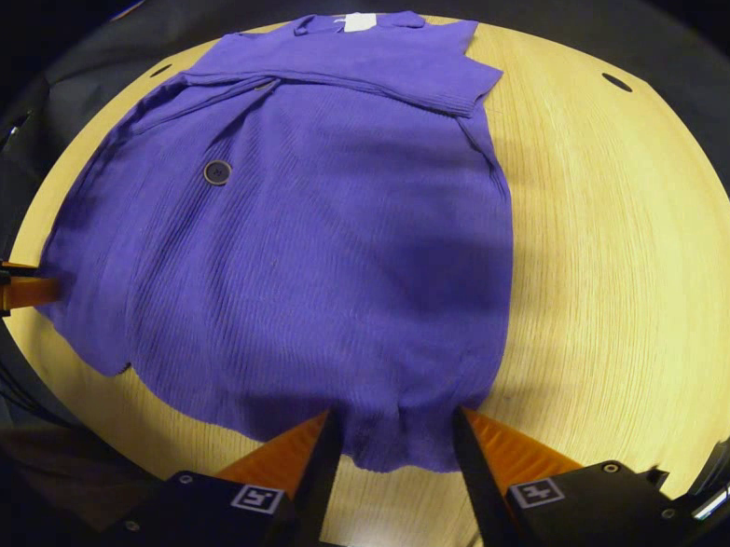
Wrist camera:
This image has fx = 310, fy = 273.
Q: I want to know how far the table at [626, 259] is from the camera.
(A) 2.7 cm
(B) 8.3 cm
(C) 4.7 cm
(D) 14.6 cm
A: D
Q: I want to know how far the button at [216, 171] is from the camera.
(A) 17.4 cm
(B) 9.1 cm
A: A
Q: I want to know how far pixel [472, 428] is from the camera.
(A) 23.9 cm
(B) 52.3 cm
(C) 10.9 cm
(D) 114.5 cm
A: C
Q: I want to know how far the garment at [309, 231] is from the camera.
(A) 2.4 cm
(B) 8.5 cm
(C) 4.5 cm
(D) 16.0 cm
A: D
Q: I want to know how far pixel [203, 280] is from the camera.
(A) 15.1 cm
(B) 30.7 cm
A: A
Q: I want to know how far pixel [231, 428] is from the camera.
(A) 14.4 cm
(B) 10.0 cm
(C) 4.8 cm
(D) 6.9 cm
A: A
